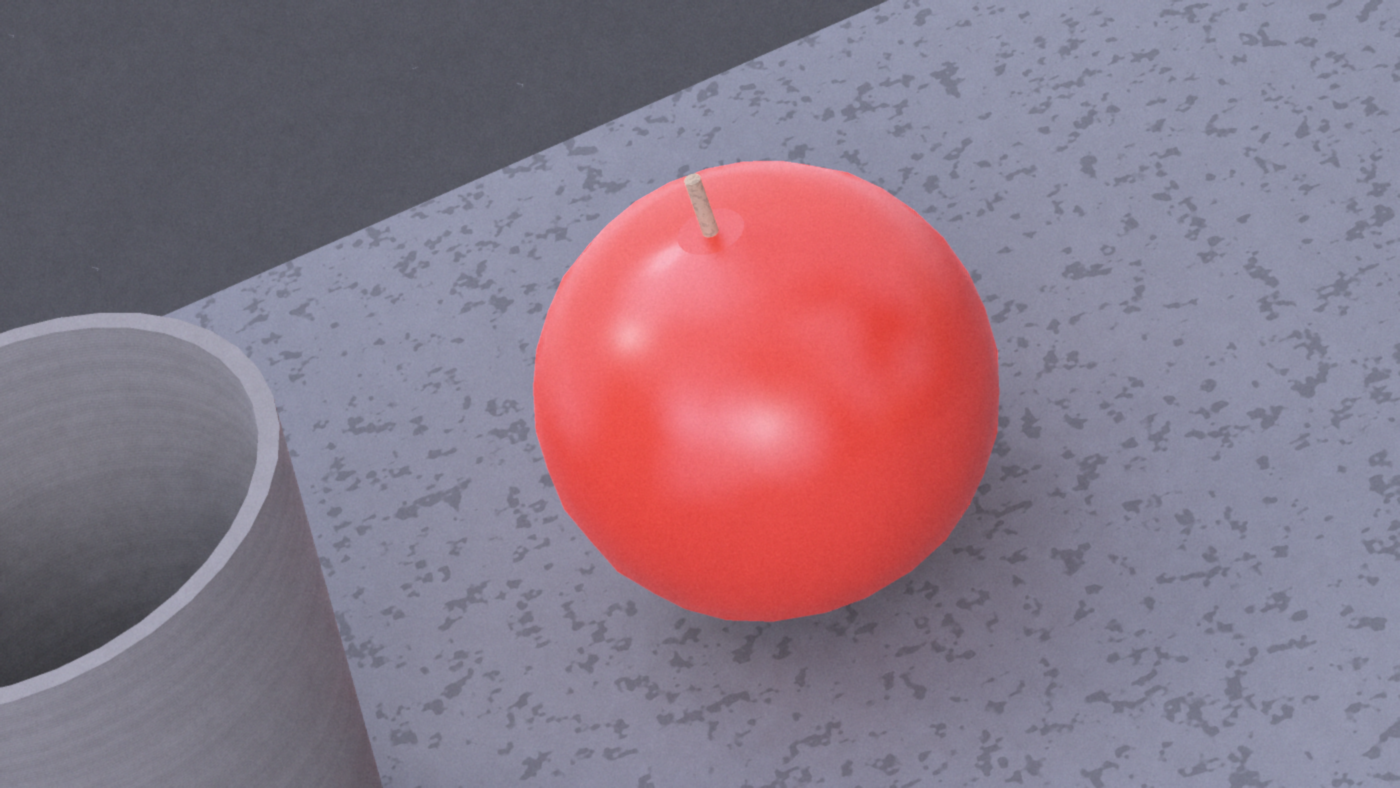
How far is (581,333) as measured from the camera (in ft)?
1.873

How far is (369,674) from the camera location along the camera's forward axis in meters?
0.616

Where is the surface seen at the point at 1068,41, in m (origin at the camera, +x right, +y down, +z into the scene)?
(0.065, -0.062, 0.686)

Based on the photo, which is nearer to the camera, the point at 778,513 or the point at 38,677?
the point at 38,677

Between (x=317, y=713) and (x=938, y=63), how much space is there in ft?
0.679

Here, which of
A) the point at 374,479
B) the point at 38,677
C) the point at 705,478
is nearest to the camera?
the point at 38,677

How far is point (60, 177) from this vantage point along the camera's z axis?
7.846 ft

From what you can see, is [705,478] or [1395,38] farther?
[1395,38]

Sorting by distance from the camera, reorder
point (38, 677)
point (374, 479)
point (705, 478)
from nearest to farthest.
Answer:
point (38, 677)
point (705, 478)
point (374, 479)

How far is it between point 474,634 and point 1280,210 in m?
0.149

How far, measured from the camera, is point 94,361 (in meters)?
0.556

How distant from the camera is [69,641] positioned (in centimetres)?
58.1

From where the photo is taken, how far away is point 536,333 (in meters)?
0.667

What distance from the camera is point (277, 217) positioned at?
7.553 ft

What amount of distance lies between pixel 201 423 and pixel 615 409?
0.195ft

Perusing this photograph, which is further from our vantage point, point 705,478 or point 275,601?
point 705,478

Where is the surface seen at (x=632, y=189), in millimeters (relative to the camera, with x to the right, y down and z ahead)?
(-12, -36, 689)

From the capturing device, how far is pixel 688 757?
58.5 centimetres

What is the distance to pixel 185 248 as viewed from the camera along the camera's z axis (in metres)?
2.304

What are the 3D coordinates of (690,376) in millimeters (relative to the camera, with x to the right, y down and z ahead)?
(-1, -2, 558)

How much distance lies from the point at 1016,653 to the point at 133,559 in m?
0.132

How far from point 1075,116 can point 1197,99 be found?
0.069 feet

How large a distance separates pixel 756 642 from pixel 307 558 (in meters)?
0.092
